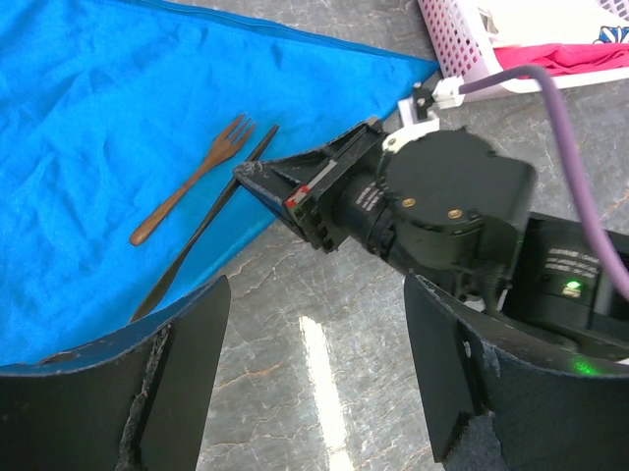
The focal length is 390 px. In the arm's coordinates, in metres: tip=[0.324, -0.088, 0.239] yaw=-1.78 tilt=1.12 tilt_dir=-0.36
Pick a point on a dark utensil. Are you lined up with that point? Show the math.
Dark utensil: at (176, 264)
Spot straight below the gripper: (243, 307)
Gap right in the picture: about -0.062 m
Gap up in the picture: about 0.037 m
Picture right, in the arm's axes = (cos(yaw), sin(yaw)) = (cos(-1.78), sin(-1.78)) = (-0.208, -0.978)
Picture up, in the arm's axes = (-sin(yaw), cos(yaw)) = (0.978, -0.208)
Move = gap right * picture right + gap up * picture up = -0.062 * (-0.208, -0.978) + 0.037 * (0.978, -0.208) = (0.049, 0.053) m
Target = tip + move = (0.324, -0.088) + (0.049, 0.053) = (0.373, -0.035) m
Length of the move = sqrt(0.049^2 + 0.053^2) = 0.072 m
Lined up (within 0.02 m)? 0.072 >= 0.02, so no
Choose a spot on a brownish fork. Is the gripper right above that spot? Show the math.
Brownish fork: at (197, 175)
Spot straight below the gripper: (243, 307)
Gap right in the picture: about -0.049 m
Gap up in the picture: about 0.122 m
Picture right, in the arm's axes = (cos(yaw), sin(yaw)) = (cos(-1.78), sin(-1.78)) = (-0.208, -0.978)
Picture up, in the arm's axes = (-sin(yaw), cos(yaw)) = (0.978, -0.208)
Move = gap right * picture right + gap up * picture up = -0.049 * (-0.208, -0.978) + 0.122 * (0.978, -0.208) = (0.130, 0.023) m
Target = tip + move = (0.324, -0.088) + (0.130, 0.023) = (0.454, -0.065) m
Length of the move = sqrt(0.130^2 + 0.023^2) = 0.132 m
Lined up (within 0.02 m)? 0.132 >= 0.02, so no
